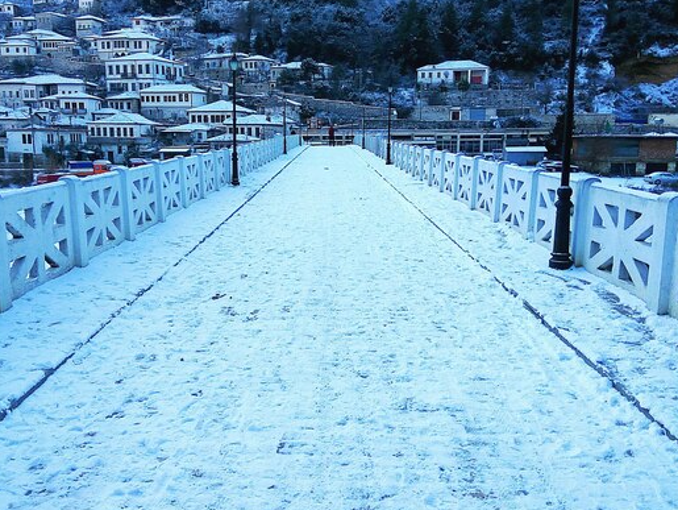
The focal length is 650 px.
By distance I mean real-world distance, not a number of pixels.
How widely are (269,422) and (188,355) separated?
1437 millimetres

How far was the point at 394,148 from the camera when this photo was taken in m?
30.9

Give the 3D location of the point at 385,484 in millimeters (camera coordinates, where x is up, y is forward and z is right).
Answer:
(-1188, 3400, 238)

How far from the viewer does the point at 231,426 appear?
13.2ft

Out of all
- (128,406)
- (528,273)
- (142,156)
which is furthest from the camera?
(142,156)

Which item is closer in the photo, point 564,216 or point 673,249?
point 673,249

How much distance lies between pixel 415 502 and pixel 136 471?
149 centimetres

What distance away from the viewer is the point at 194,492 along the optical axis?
3297mm

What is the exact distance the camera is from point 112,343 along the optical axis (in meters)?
5.54

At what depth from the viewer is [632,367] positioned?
5.02 meters

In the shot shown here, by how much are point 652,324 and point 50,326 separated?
18.1ft

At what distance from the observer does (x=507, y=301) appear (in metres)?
6.96

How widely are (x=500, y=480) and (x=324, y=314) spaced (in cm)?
318

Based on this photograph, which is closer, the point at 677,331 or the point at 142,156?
the point at 677,331

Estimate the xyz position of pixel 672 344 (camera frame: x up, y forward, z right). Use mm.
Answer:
(-747, 5504, 2783)

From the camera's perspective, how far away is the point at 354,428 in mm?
3995

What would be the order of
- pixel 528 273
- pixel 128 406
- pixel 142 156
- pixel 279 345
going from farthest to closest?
pixel 142 156, pixel 528 273, pixel 279 345, pixel 128 406

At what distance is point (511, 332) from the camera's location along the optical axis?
5.90m

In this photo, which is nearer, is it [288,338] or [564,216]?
[288,338]

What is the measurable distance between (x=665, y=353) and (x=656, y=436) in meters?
1.56

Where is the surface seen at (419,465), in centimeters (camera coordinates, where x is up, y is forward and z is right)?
(-115, 358, 44)

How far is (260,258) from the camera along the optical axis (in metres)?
9.18

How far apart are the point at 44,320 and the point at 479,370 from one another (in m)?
3.99
